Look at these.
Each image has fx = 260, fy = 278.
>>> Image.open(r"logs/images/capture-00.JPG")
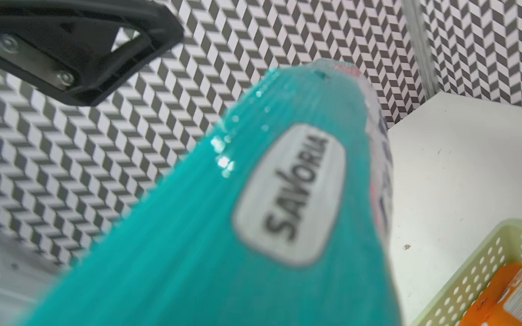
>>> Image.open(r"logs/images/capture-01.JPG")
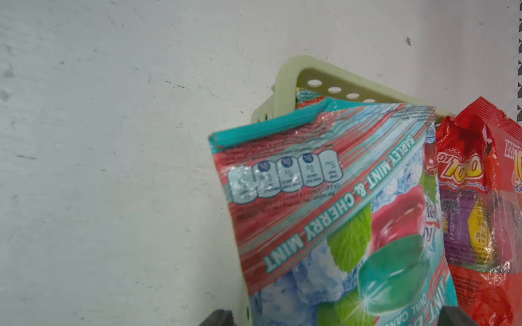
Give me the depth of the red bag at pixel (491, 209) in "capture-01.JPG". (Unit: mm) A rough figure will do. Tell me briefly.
Around 140 millimeters.
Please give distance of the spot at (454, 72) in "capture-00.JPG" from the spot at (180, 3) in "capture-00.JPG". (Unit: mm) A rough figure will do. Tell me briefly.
roughly 625 millimeters
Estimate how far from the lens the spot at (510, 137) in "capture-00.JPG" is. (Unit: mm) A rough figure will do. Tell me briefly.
Approximately 382 millimeters.
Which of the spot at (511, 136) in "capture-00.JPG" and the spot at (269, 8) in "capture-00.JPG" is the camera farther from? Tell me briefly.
The more distant is the spot at (269, 8) in "capture-00.JPG".
